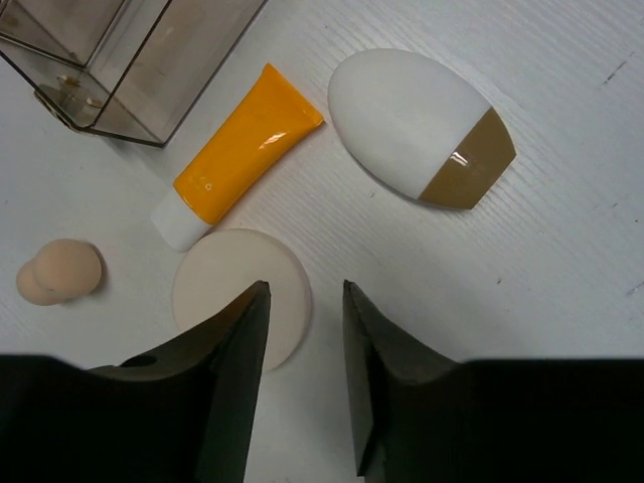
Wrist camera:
If the image is cropped to the columns between its left edge and the orange white-capped tube's center, is the beige sponge's center inside the crop?
yes
If you were moving the beige sponge instead, would you move it right or left, as the camera sees it, to put it dead centre?
right
